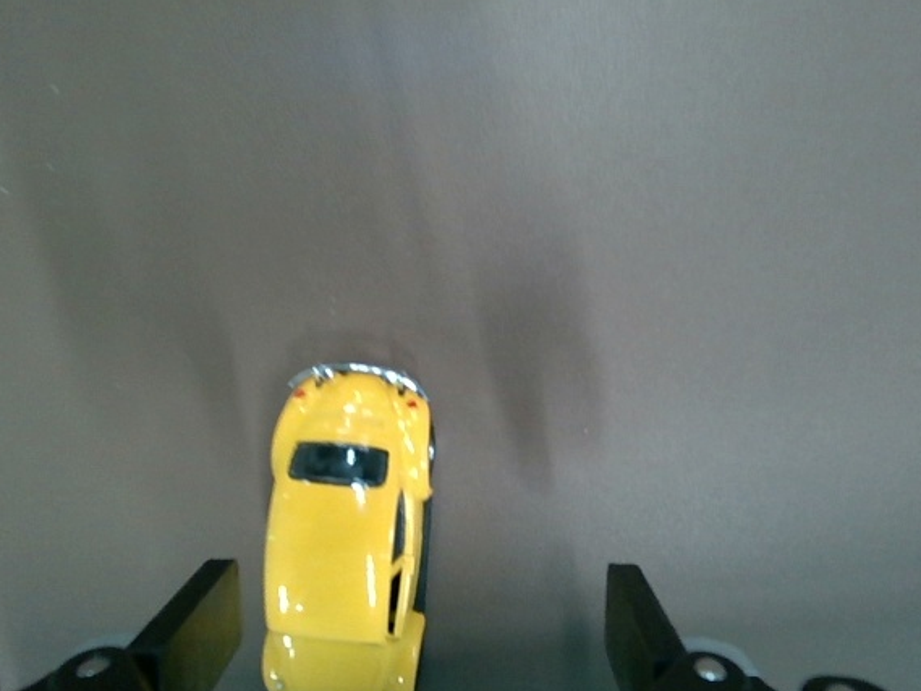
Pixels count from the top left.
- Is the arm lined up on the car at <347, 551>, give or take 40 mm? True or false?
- true
